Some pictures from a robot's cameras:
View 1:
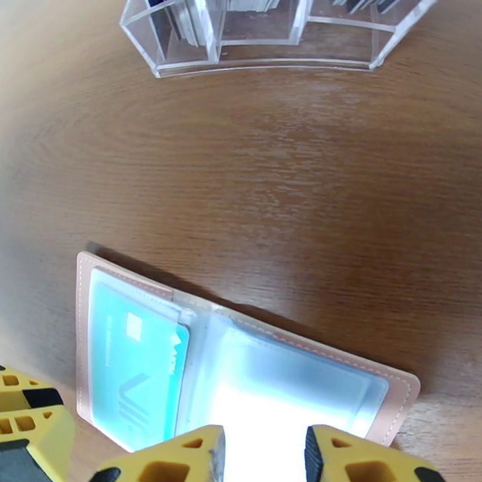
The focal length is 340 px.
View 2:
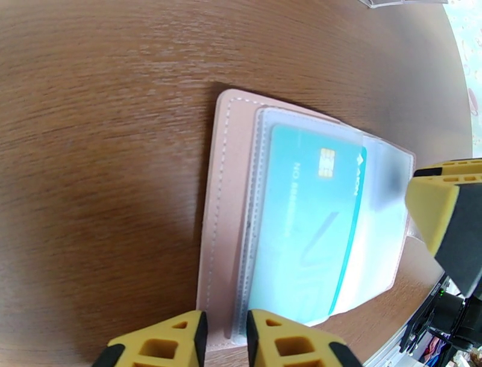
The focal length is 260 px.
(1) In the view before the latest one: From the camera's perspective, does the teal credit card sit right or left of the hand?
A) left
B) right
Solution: A
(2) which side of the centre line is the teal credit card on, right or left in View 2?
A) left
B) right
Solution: B
